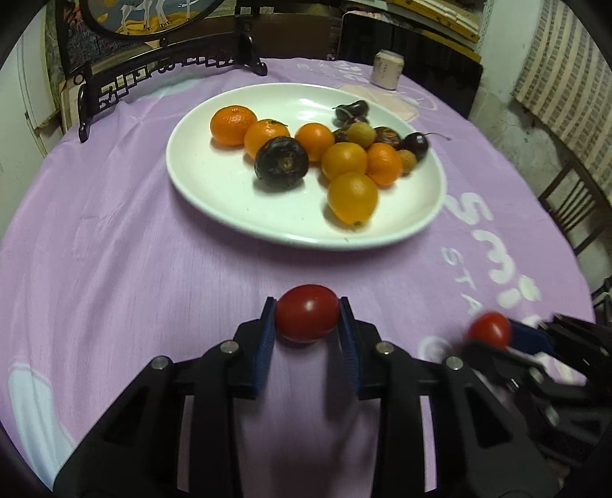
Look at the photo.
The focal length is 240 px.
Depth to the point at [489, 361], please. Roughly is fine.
8 centimeters.
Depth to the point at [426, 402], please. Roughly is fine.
10 centimeters.
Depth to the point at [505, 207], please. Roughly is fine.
23 centimeters.
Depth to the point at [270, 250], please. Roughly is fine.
16 centimeters.
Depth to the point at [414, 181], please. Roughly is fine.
21 centimeters.
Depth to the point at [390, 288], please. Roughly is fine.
15 centimeters.
